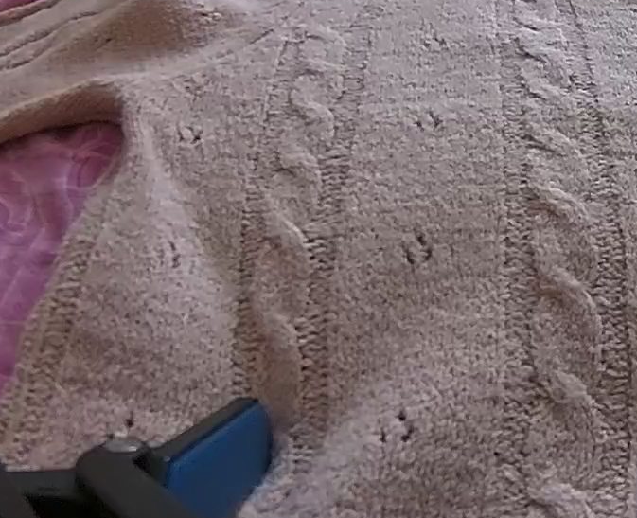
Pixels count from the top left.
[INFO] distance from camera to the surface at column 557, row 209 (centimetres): 16.8
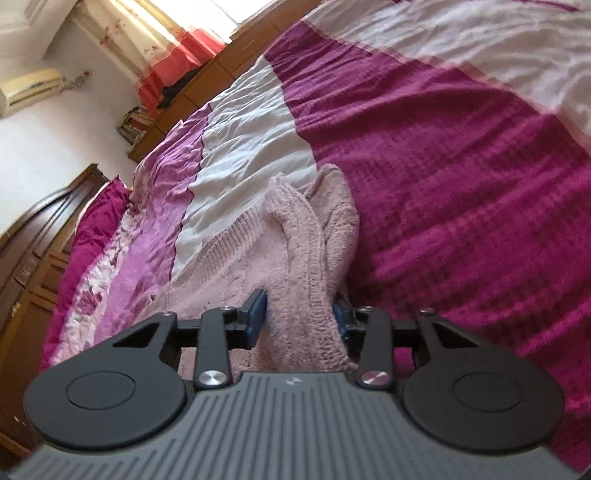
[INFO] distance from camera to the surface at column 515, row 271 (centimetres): 9.9
